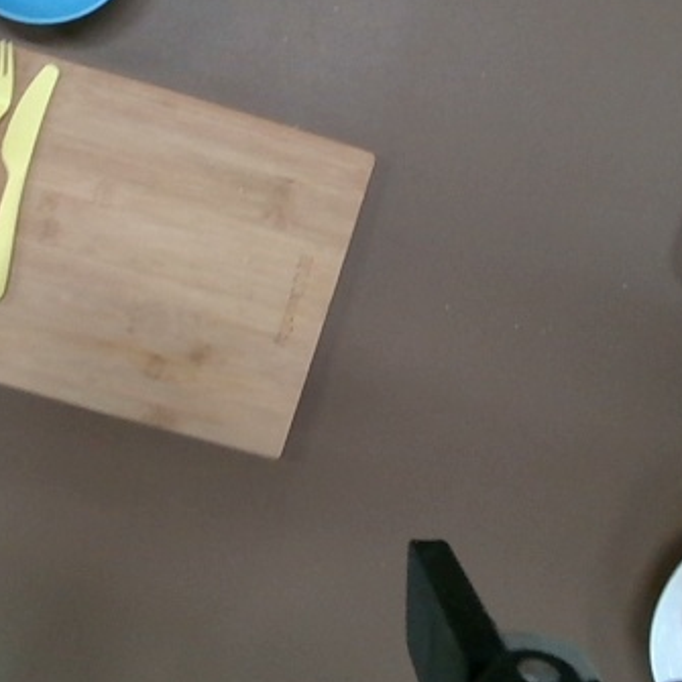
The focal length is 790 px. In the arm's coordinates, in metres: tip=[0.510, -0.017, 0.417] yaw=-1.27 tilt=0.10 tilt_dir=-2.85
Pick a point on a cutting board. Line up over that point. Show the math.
Cutting board: at (186, 229)
Spot straight below the gripper: (212, 236)
Error right in the image ≈ -0.019 m
Error up in the image ≈ 0.006 m
Image right, in the arm's axes = (cos(yaw), sin(yaw)) = (cos(-1.27), sin(-1.27)) = (0.296, -0.955)
Image up, in the arm's axes = (-sin(yaw), cos(yaw)) = (0.955, 0.296)
Move = error right * image right + error up * image up = -0.019 * (0.296, -0.955) + 0.006 * (0.955, 0.296) = (0.000, 0.020) m
Goal = tip + move = (0.510, -0.017) + (0.000, 0.020) = (0.510, 0.003) m
Length of the move = sqrt(0.000^2 + 0.020^2) = 0.02000 m
Already lined up (within 0.02 m)? 0.02000 >= 0.02, so no
